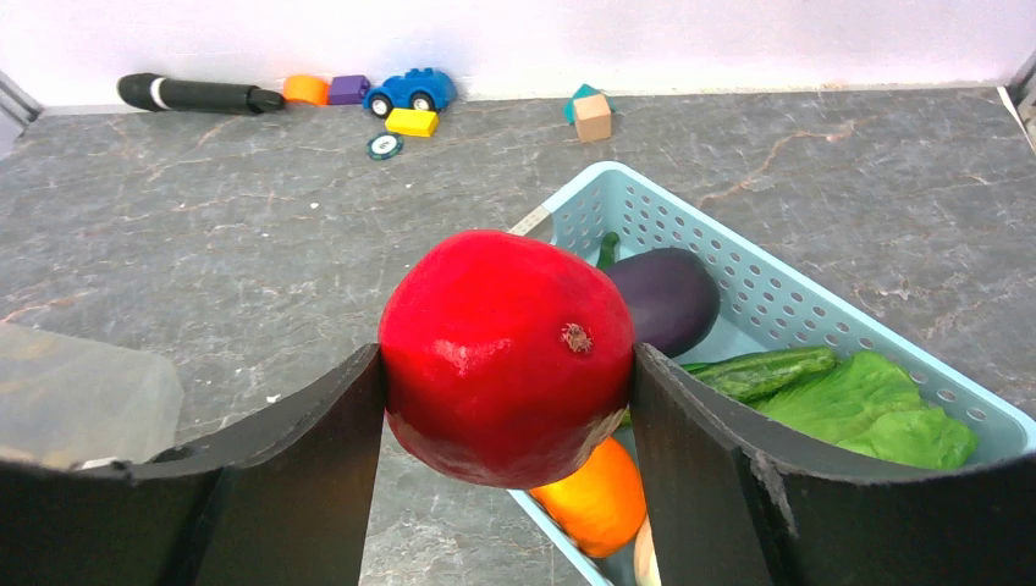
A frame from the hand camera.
Input: How wide is the red round fruit at (501,311) where the fingers would close on it in metres?
Output: Around 0.063 meters.
Input: Straight-line distance, the green lettuce at (880,415) to the wooden block at (593,117) in metres?
Output: Around 0.344 meters.
Input: Which of the wooden block at (593,117) and the purple eggplant at (667,299) is the camera farther from?
Output: The wooden block.
Input: If I drew a straight line from the black cylinder at (191,94) to the orange at (593,495), how long would it be in metres?
Output: Around 0.644 meters.
Input: What depth would a depth sensor at the camera report for the red round fruit at (501,311) in metres?
Output: Around 0.121 meters.
